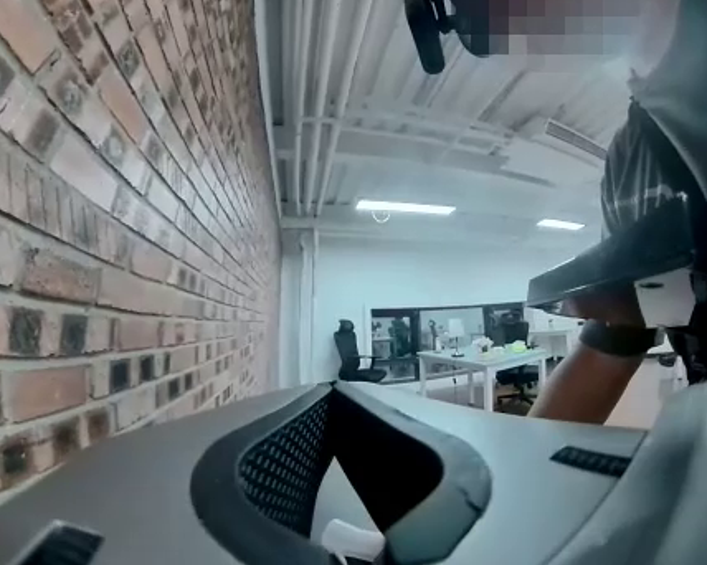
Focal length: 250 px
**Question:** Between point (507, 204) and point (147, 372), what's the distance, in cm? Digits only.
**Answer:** 433.5

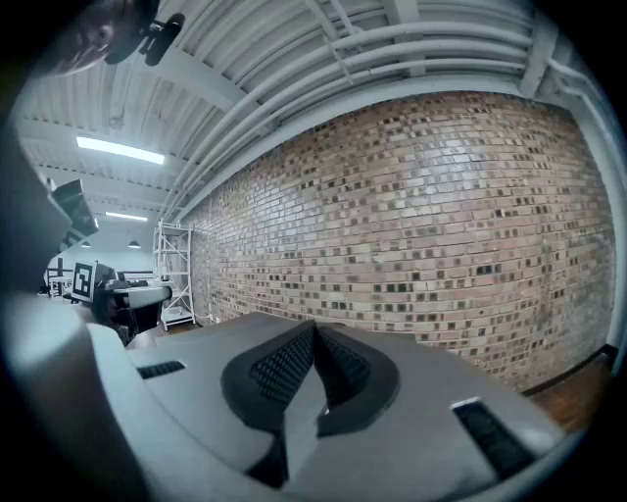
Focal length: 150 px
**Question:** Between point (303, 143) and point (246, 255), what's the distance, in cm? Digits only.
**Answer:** 122.0

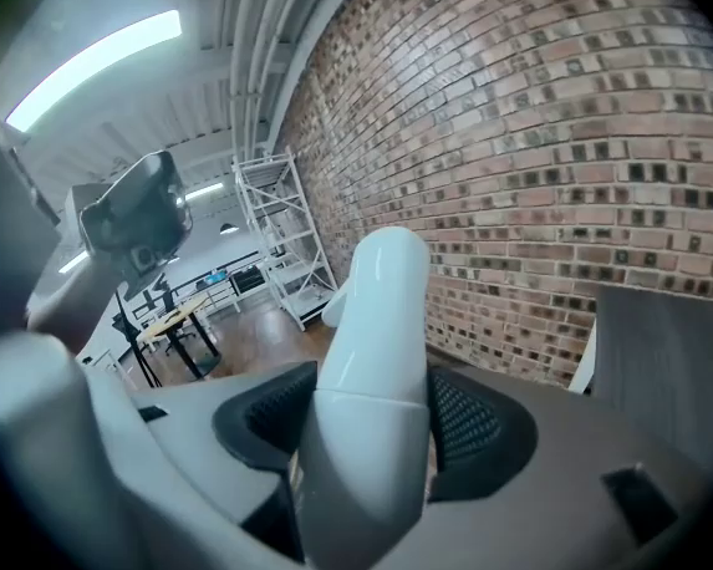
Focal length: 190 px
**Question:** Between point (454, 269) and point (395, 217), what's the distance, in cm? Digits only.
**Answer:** 43.1

